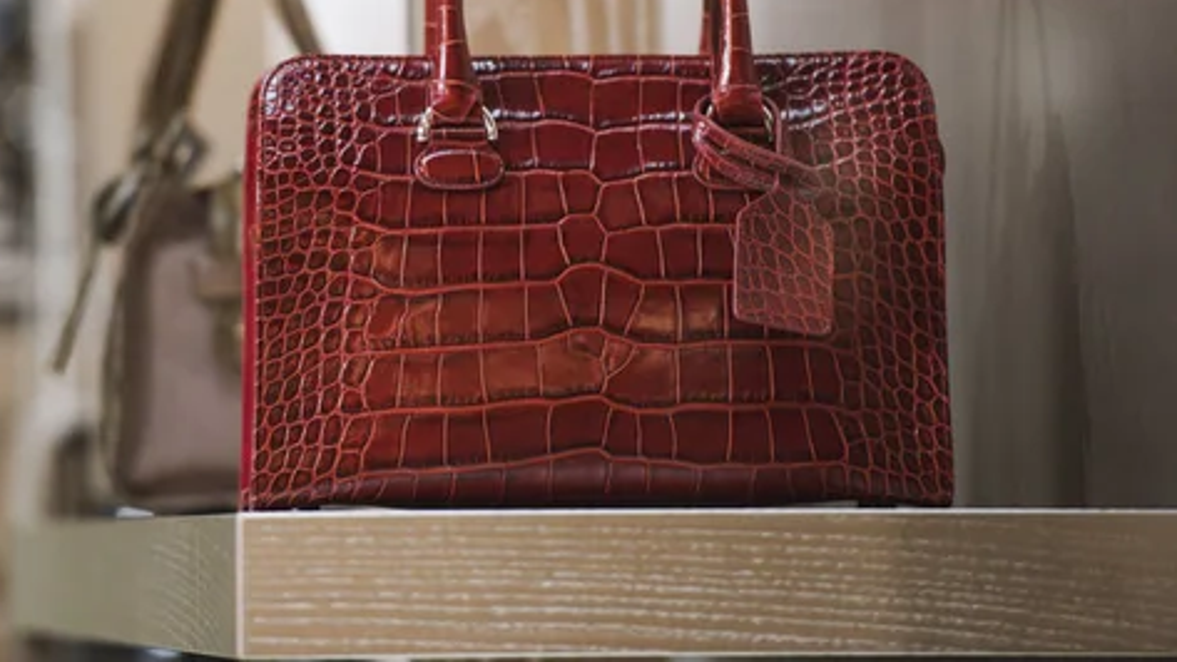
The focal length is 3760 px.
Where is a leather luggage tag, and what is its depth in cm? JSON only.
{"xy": [775, 235], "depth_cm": 163.2}
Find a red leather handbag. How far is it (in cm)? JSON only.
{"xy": [595, 260], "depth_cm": 162.8}
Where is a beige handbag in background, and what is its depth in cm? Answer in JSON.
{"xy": [180, 257], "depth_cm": 198.3}
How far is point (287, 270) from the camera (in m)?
1.63
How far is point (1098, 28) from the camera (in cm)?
185.7
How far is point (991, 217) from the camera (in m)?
1.89
